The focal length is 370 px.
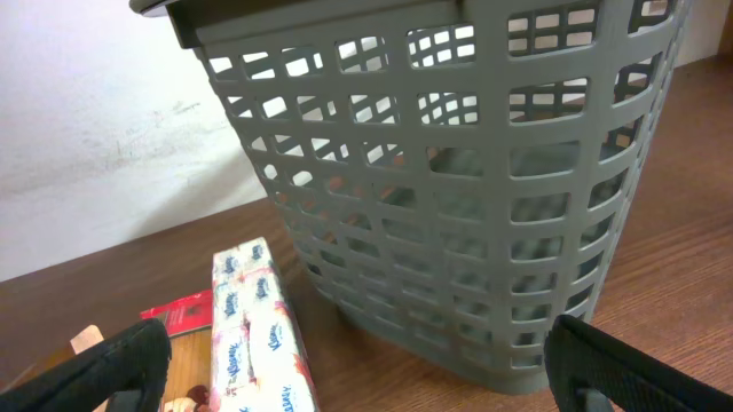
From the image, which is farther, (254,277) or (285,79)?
(254,277)

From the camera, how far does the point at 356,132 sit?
16.8 cm

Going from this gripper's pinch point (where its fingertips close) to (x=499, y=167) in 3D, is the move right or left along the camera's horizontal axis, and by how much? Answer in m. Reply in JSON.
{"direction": "right", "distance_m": 0.051}

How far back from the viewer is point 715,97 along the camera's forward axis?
0.61 m

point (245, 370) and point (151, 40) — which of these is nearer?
point (245, 370)

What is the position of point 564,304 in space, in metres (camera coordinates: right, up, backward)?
(0.098, -0.049, -0.186)

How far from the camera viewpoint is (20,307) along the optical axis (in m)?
0.48

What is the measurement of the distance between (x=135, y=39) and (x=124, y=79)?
0.06 metres

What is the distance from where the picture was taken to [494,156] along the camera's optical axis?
0.452 feet

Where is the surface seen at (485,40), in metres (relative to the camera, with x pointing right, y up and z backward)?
(0.036, 0.052, -0.115)

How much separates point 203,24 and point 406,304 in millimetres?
200

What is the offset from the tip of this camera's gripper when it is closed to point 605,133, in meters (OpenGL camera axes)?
(0.083, 0.059, -0.033)

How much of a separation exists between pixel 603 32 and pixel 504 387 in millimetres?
226

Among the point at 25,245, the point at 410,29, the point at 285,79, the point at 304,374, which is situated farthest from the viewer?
the point at 25,245

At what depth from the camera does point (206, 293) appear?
37.4 centimetres

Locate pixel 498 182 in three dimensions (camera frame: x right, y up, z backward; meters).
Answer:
(0.051, 0.010, -0.144)

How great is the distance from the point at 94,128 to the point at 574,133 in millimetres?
594

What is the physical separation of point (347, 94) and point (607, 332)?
0.27 m

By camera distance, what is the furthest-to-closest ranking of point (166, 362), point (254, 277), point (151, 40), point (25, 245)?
point (25, 245) → point (151, 40) → point (254, 277) → point (166, 362)

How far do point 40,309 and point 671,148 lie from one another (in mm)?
855

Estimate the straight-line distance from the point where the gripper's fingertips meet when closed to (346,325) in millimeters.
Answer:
257

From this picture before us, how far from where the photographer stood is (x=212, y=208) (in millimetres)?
605

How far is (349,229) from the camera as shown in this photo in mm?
224

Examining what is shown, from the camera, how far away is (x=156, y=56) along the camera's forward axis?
0.50 meters

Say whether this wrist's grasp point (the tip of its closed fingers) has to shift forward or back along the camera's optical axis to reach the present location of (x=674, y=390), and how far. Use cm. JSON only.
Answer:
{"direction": "back", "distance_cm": 3.4}

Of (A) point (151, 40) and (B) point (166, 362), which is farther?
(A) point (151, 40)

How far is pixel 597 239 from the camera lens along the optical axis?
17.0 centimetres
